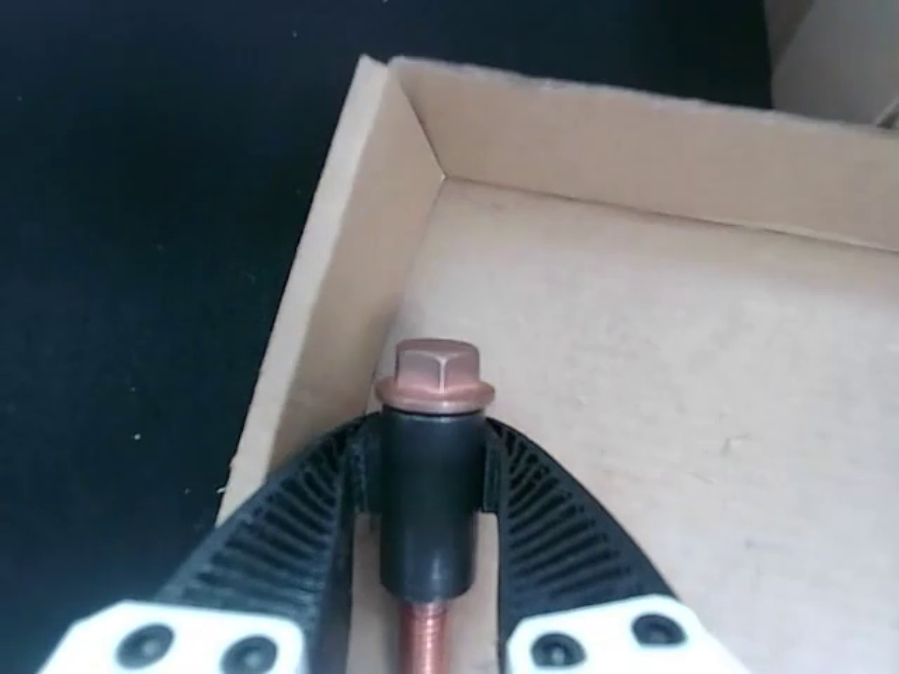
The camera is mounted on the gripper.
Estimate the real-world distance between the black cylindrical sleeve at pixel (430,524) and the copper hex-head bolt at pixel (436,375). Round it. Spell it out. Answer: One inch.
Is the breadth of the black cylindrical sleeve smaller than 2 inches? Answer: Yes.
